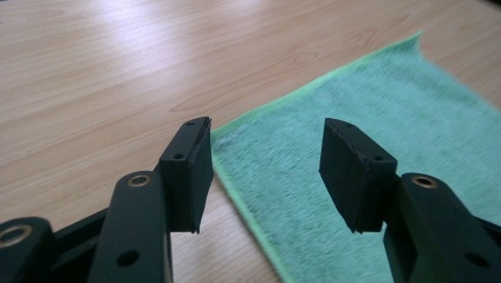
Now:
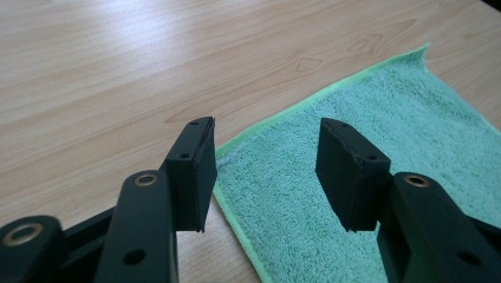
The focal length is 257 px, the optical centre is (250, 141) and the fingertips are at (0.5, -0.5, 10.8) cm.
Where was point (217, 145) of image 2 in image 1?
[218, 125]
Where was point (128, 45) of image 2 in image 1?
[133, 46]
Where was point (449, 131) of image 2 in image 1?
[447, 112]
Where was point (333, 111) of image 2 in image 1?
[330, 97]
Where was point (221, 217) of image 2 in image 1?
[224, 194]
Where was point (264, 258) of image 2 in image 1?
[266, 230]
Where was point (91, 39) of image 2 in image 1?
[100, 42]
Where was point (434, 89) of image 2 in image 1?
[429, 74]
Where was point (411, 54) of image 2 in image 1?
[405, 43]
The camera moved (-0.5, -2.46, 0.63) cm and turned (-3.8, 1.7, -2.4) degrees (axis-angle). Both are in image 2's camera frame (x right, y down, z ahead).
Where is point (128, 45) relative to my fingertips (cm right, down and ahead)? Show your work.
Same point in image 1: (133, 46)
Lens distortion: small
Without the rotation = (133, 46) rotated by (3.8, -1.7, 2.4) degrees = (125, 19)
Disparity in y = 19 − 45 = -26 px
Pixels from centre = 19 − 141 = -122 px
Depth = (focal length × move down − pixels from centre × move ahead) ÷ disparity = (257 × (-2.46) − (-122) × 0.63) ÷ (-26) = (-632.22 − (-76.86)) ÷ (-26) = -555.36 ÷ (-26) = 21.4 cm
Right of the camera ≈ -10.2 cm
Down from the camera ≈ -8.1 cm
Offset = (right, down, depth) − fingertips = (-10.2, -8.1, 21.4) − (0.5, -0.5, 10.8) = (-10.7, -7.6, 10.6) cm
Between the fingers? no
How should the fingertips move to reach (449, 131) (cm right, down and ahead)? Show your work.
Same point in image 1: (447, 112)
Lens distortion: small
Without the rotation = (447, 112) rotated by (3.8, -1.7, 2.4) degrees = (438, 103)
Disparity in y = 103 − 131 = -28 px
Pixels from centre = 103 − 141 = -38 px
Depth = (focal length × move down − pixels from centre × move ahead) ÷ disparity = (257 × (-2.46) − (-38) × 0.63) ÷ (-28) = (-632.22 − (-23.94)) ÷ (-28) = -608.28 ÷ (-28) = 21.7 cm
Right of the camera ≈ 17.0 cm
Down from the camera ≈ -0.9 cm
Offset = (right, down, depth) − fingertips = (17.0, -0.9, 21.7) − (0.5, -0.5, 10.8) = (16.5, -0.4, 10.9) cm
Between the fingers? no
